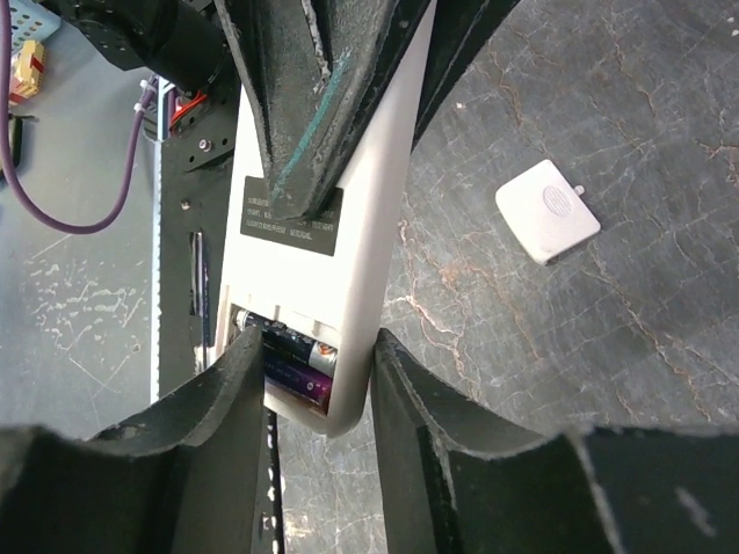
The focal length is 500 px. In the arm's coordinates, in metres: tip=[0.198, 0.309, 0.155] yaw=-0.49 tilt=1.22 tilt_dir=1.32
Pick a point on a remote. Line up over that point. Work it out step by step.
Remote: pixel (381, 232)
Going straight down, the gripper lands at: (319, 336)
Offset right in the image ≈ 0.031 m
Offset up in the image ≈ 0.020 m
Image right, in the arm's axes = (cos(yaw), sin(yaw)) = (cos(-0.49), sin(-0.49)) = (0.882, -0.471)
Image up, in the arm's axes = (-sin(yaw), cos(yaw)) = (0.471, 0.882)
Move = offset right × image right + offset up × image up = 0.031 × (0.882, -0.471) + 0.020 × (0.471, 0.882) = (0.037, 0.003) m
Goal = tip + move = (0.198, 0.309) + (0.037, 0.003) = (0.235, 0.312) m
Length of the move = √(0.037² + 0.003²) = 0.037 m
Lined up before moving (within 0.02 m)? 0.037 ≥ 0.02, so no
